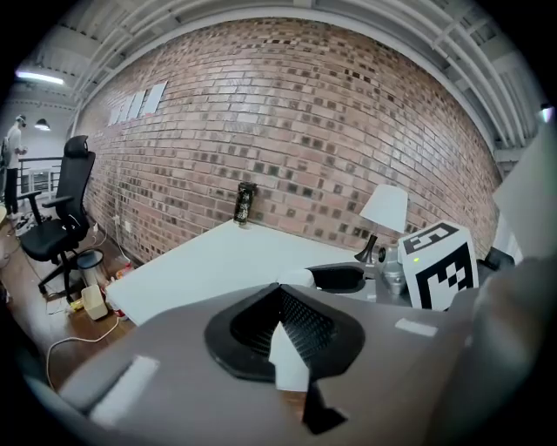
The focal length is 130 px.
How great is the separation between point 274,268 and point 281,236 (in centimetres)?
27.0

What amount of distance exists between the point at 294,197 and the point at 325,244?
0.983 feet

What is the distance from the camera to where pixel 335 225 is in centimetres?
66.2

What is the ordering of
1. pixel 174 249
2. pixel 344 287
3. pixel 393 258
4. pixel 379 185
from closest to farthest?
pixel 393 258, pixel 344 287, pixel 174 249, pixel 379 185

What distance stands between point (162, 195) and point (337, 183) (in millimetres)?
1098

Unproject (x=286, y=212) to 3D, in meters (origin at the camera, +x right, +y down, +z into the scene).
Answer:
(0.044, -0.048, 0.672)

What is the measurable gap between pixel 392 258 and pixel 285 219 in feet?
1.90

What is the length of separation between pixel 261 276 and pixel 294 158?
1.813 feet

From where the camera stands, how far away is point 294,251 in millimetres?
502

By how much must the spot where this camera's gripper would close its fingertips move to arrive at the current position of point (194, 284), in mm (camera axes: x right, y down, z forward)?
(-173, 71, 109)

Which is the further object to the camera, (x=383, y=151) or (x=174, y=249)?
(x=383, y=151)

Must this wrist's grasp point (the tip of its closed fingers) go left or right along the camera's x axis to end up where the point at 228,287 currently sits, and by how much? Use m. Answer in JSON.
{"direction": "left", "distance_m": 0.110}

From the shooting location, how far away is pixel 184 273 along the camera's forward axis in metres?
0.24

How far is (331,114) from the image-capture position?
0.54 metres

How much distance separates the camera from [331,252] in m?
0.59

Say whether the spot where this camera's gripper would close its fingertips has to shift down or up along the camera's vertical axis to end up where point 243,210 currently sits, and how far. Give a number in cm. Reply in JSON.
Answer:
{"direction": "up", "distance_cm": 10.5}

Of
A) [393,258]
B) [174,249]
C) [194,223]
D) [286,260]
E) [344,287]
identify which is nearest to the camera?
[393,258]

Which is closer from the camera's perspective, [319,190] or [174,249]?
[174,249]

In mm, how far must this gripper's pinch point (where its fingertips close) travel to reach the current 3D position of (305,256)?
392

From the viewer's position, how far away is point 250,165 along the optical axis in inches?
25.08

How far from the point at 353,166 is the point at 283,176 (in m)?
0.37

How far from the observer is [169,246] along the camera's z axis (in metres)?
0.80

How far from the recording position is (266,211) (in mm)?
679

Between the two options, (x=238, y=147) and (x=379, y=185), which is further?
(x=238, y=147)

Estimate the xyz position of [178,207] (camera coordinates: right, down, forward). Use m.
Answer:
(-0.640, -0.089, 0.727)

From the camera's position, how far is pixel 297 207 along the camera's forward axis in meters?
0.66

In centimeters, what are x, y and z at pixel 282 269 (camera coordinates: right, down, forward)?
(1.2, 13.7, 36.1)
